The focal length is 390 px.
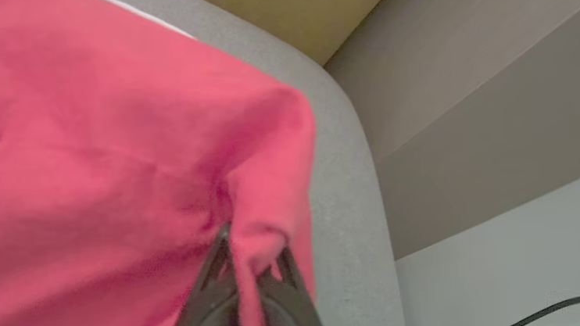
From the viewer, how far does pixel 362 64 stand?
0.481 m

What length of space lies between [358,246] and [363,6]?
0.267m

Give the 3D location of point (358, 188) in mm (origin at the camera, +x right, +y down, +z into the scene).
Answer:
(57, 23, 336)

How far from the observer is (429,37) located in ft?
1.352

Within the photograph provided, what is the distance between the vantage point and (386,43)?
0.456 meters

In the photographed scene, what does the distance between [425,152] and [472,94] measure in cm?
7.3

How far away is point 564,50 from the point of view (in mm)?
313

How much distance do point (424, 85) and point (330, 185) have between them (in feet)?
0.536

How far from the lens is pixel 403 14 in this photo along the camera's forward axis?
1.458ft

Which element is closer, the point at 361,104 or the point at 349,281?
the point at 349,281

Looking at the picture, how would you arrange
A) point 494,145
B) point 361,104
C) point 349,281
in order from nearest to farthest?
1. point 349,281
2. point 494,145
3. point 361,104

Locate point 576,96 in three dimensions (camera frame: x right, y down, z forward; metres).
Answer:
(0.233, -0.053, 0.344)

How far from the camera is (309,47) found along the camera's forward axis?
46.5 cm

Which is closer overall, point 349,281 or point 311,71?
point 349,281

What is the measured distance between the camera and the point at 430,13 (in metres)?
0.417

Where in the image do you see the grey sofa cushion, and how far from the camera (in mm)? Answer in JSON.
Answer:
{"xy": [347, 216], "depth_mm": 303}

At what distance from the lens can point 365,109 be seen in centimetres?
46.1

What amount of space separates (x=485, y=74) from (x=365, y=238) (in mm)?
178
